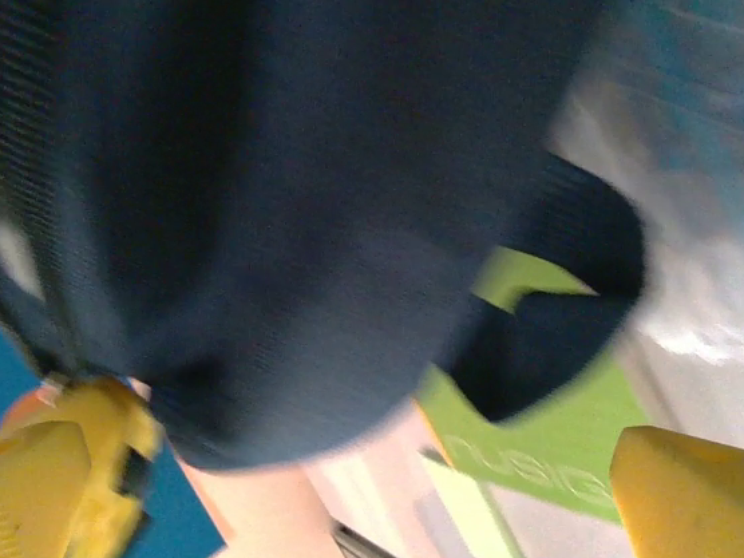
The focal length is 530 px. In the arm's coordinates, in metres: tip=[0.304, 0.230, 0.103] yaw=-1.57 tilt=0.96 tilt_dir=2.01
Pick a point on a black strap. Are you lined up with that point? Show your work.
Black strap: at (522, 361)
Spot straight below the gripper: (634, 237)
Offset right in the picture ≈ 0.006 m, ignoring height (the point only appears left of the landing spot because of the viewpoint)
Offset up in the picture ≈ -0.005 m
Picture right, in the arm's axes = (cos(yaw), sin(yaw)) = (cos(-1.57), sin(-1.57)) = (0.001, -1.000)
Picture up, in the arm's axes = (-sin(yaw), cos(yaw)) = (1.000, 0.001)
Move = offset right × picture right + offset up × picture up = 0.006 × (0.001, -1.000) + (-0.005) × (1.000, 0.001) = (-0.005, -0.006) m
Target = tip + move = (0.304, 0.230) + (-0.005, -0.006) = (0.299, 0.224) m
Distance to move = √((-0.005)² + (-0.006)²) = 0.008 m
Lined up (within 0.02 m)? 0.008 < 0.02, so yes
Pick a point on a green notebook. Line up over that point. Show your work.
Green notebook: at (551, 452)
Spot straight below the gripper: (634, 237)
Offset right in the picture ≈ 0.014 m, ignoring height (the point only appears left of the landing spot because of the viewpoint)
Offset up in the picture ≈ -0.104 m
Picture right, in the arm's axes = (cos(yaw), sin(yaw)) = (cos(-1.57), sin(-1.57)) = (0.001, -1.000)
Picture up, in the arm's axes = (-sin(yaw), cos(yaw)) = (1.000, 0.001)
Move = offset right × picture right + offset up × picture up = 0.014 × (0.001, -1.000) + (-0.104) × (1.000, 0.001) = (-0.104, -0.014) m
Target = tip + move = (0.304, 0.230) + (-0.104, -0.014) = (0.200, 0.216) m
Distance to move = √((-0.104)² + (-0.014)²) = 0.105 m
Lined up before the move (within 0.02 m)? 0.105 ≥ 0.02, so no
